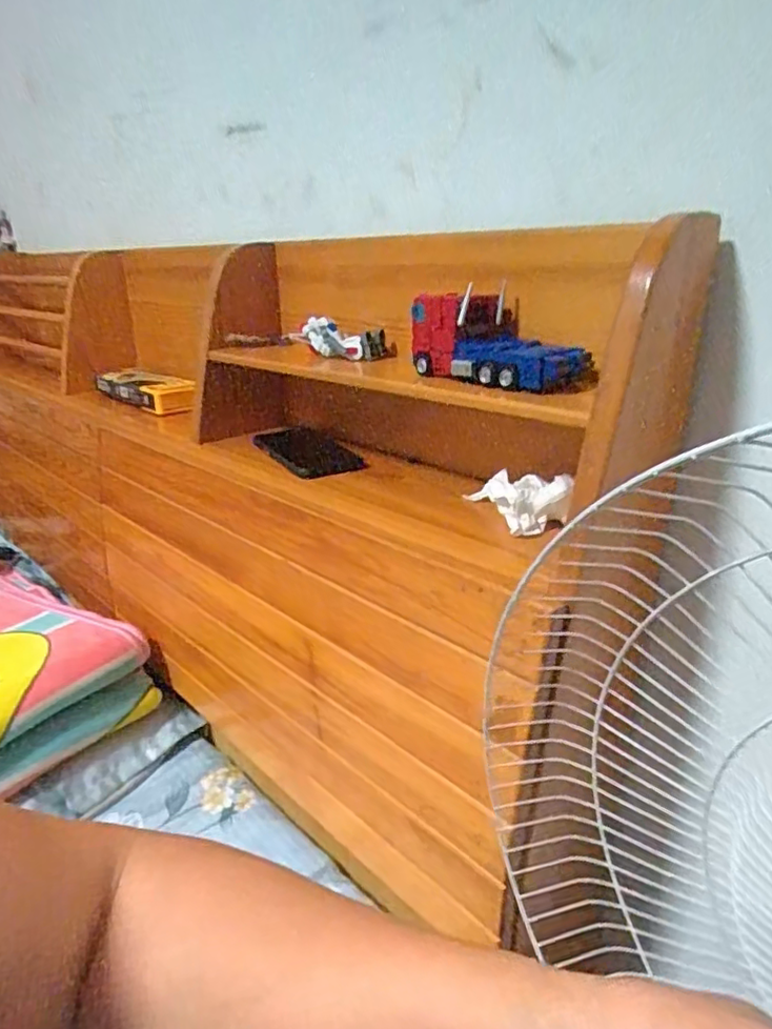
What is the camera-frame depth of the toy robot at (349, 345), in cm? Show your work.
Edges: (300, 331), (387, 351)
Physical span parallel to the image plane: about 9.5 cm
Apparent span = sqrt((387 - 300)^2 + (351 - 331)^2) = 89 px
Focal length: about 620 px
Depth = focal length * physical span / apparent span = 620 * 9.5 / 89 = 66.2 cm
